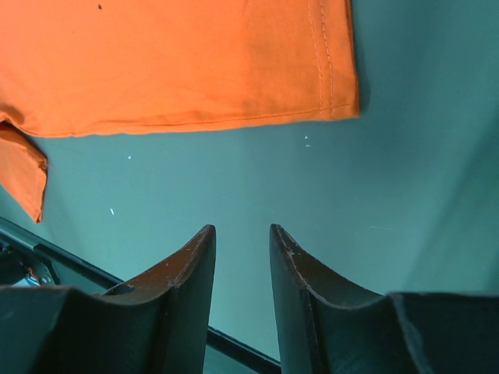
The orange cloth at (107,66) is positioned to the gripper's left.
Projected onto the approach axis, the distance from the fingertips to the orange cloth at (107,66) comes to 14.1 centimetres.
